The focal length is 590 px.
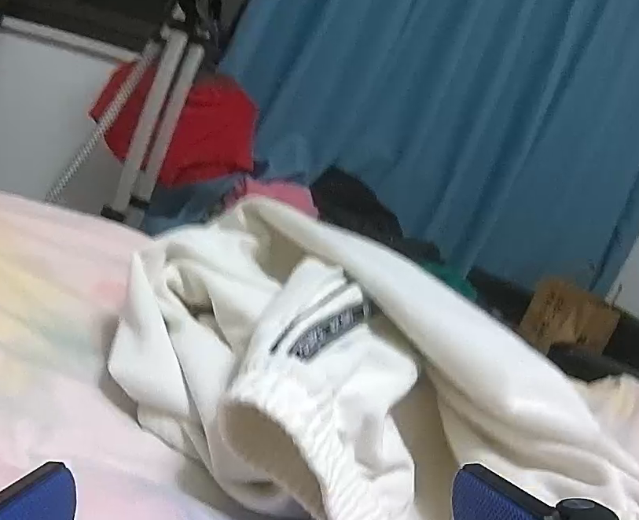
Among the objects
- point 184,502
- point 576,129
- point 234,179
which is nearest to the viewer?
point 184,502

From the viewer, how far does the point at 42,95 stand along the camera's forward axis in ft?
5.264

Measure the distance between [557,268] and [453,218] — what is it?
463 millimetres

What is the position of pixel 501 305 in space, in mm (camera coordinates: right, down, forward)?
(612, 142, 1908)

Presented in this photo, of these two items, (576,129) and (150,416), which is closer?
(150,416)

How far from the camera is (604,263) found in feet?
6.591

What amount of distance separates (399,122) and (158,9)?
82.5cm

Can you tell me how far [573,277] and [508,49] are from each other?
0.837 m

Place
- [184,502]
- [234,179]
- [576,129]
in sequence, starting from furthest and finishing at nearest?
[576,129] → [234,179] → [184,502]

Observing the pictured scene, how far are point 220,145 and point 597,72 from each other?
132.9 cm

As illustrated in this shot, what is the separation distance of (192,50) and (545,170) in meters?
1.211

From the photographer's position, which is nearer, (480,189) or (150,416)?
(150,416)

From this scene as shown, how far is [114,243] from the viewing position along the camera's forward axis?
60.5cm

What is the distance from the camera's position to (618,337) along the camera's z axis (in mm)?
1704

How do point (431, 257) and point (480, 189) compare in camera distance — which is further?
point (480, 189)

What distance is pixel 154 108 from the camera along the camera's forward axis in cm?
114.5

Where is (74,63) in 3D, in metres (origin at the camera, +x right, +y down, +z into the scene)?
(-0.721, -0.612, 1.602)

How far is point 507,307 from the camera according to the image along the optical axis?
6.243ft

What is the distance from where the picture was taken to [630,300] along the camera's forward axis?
6.376ft

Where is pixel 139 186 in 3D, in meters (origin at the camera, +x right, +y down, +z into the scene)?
(-0.429, -0.182, 1.368)

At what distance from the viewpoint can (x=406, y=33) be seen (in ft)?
5.563

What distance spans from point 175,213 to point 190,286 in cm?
113.8

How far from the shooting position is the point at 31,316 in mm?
421
